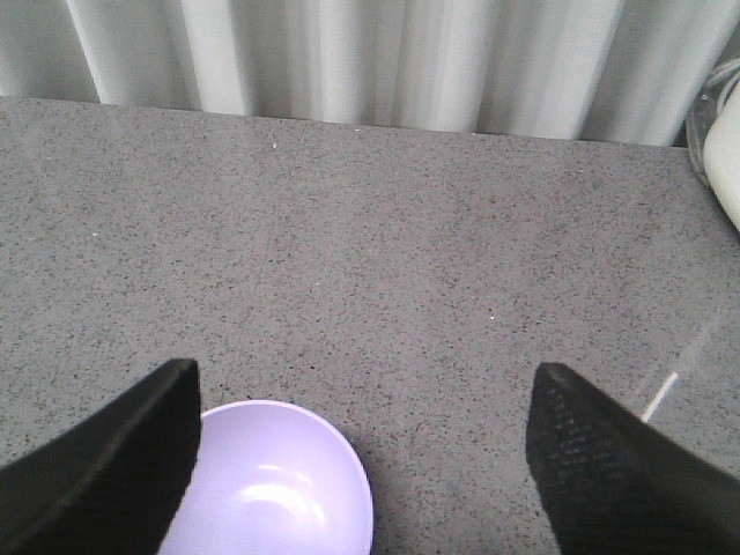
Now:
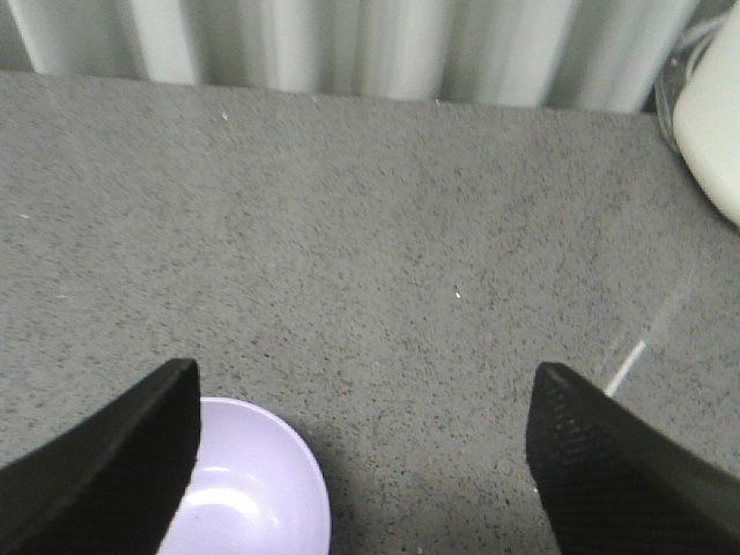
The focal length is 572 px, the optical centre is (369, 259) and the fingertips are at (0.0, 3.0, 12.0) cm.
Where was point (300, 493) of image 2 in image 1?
[344, 493]
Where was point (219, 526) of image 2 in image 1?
[268, 522]
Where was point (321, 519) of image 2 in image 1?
[365, 518]
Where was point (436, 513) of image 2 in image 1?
[469, 521]
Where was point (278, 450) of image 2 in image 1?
[325, 451]
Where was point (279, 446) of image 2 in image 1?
[326, 448]
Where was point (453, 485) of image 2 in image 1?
[486, 495]
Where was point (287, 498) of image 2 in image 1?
[332, 498]
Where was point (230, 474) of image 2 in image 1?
[280, 473]
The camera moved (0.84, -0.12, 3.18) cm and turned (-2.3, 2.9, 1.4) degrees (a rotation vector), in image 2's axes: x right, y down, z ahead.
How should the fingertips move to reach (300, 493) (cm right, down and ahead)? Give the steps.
Match in image 1: (344, 493)
Lens distortion: small
Without the rotation = (344, 493) rotated by (2.3, -2.9, -1.4) degrees = (321, 468)
Shift in y = 468 - 493 = -25 px
Pixels from centre = 468 - 259 = 209 px
Depth = (focal length * move down - pixels from centre * move ahead) / shift = (572 * (-0.12) - 209 * 3.18) / (-25) = (-68.64 - 664.62) / (-25) = -733.26 / (-25) = 29.3 cm
Right of the camera = (x - centre x) * depth / focal length = (300 - 369) * 29.3 / 572 = -3.5 cm
Down from the camera = (y - centre y) * depth / focal length = (493 - 259) * 29.3 / 572 = 12.0 cm
From the fingertips = (right, down, depth) - fingertips = (-3.5, 12.0, 29.3) - (0.0, 3.0, 12.0) = (-3.5, 9.0, 17.3) cm
Between the fingers? no
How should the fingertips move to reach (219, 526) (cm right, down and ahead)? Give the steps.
Match in image 1: (268, 522)
Lens distortion: small
Without the rotation = (268, 522) rotated by (2.3, -2.9, -1.4) degrees = (246, 500)
Shift in x = 246 - 219 = 27 px
Pixels from centre = 246 - 369 = -123 px
Depth = (focal length * move right - pixels from centre * move ahead) / shift = (572 * 0.84 - (-123) * 3.18) / 27 = (480.48 - (-391.14)) / 27 = 871.62 / 27 = 32.3 cm
Right of the camera = (x - centre x) * depth / focal length = (219 - 369) * 32.3 / 572 = -8.5 cm
Down from the camera = (y - centre y) * depth / focal length = (526 - 259) * 32.3 / 572 = 15.1 cm
From the fingertips = (right, down, depth) - fingertips = (-8.5, 15.1, 32.3) - (0.0, 3.0, 12.0) = (-8.5, 12.1, 20.3) cm
Between the fingers? no
